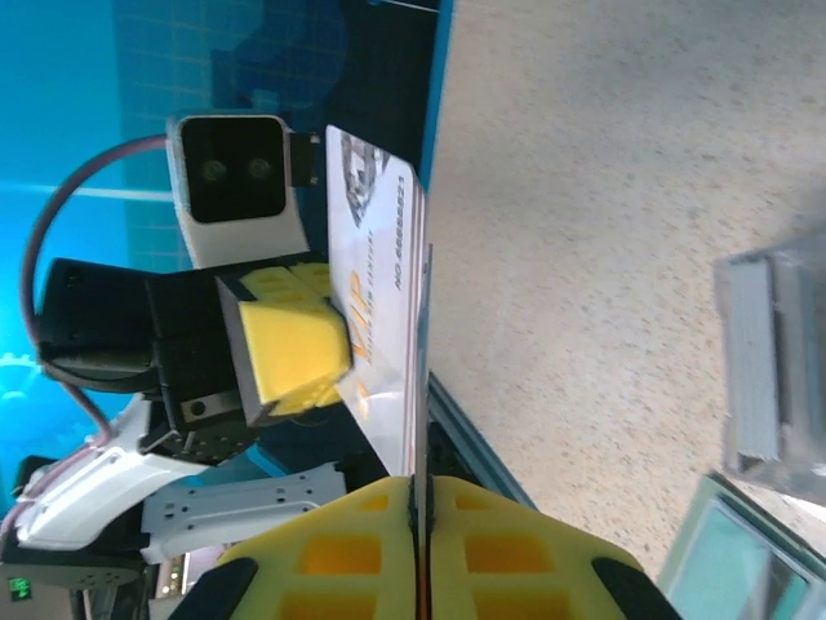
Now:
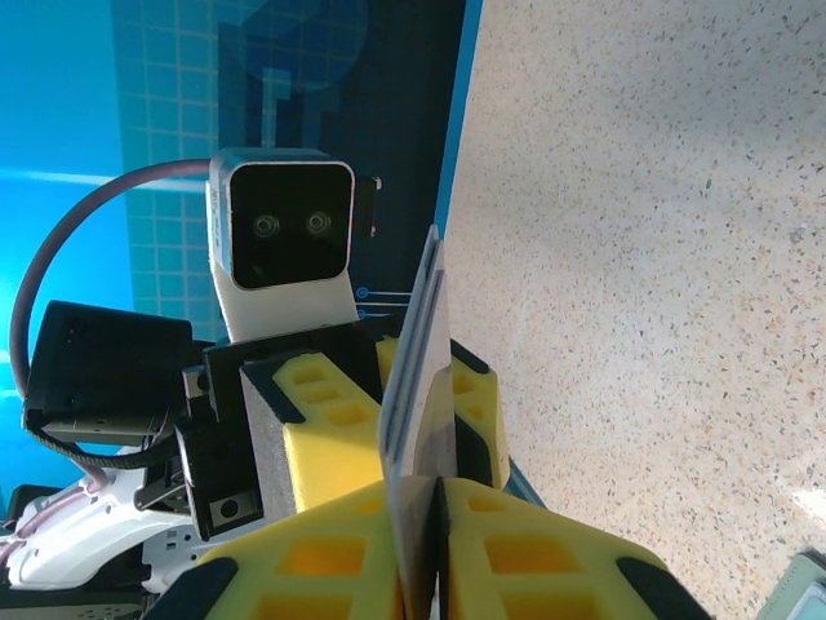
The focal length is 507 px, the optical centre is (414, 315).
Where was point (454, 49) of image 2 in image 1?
[428, 71]
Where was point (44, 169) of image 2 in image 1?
[50, 183]
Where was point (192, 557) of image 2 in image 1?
[190, 527]
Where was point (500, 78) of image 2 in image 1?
[466, 95]
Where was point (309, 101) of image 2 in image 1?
[295, 119]
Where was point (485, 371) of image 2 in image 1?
moved
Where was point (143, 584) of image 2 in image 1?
[142, 551]
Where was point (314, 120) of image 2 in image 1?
hidden
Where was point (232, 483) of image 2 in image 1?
moved
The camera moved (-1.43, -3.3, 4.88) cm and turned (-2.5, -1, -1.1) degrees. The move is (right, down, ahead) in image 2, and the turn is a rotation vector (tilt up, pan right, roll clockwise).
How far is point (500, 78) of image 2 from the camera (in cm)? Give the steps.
Same point in image 1: (466, 95)
Lens distortion: small
Corrected for the turn = (466, 95) rotated by (2.5, 1, 1.1) degrees = (481, 69)
Shift in x = 481 - 500 = -19 px
Pixels from centre = 481 - 414 = 67 px
Depth = (focal length * move right - pixels from centre * move ahead) / shift = (507 * (-1.43) - 67 * 4.88) / (-19) = (-725.01 - 326.96) / (-19) = -1051.97 / (-19) = 55.4 cm
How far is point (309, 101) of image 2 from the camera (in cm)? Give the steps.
Same point in image 1: (295, 119)
Lens distortion: small
Corrected for the turn = (295, 119) rotated by (2.5, 1, 1.1) degrees = (306, 92)
Shift in y = 92 - 101 = -9 px, too small to triangulate
Estimated depth ~ 65.2 cm
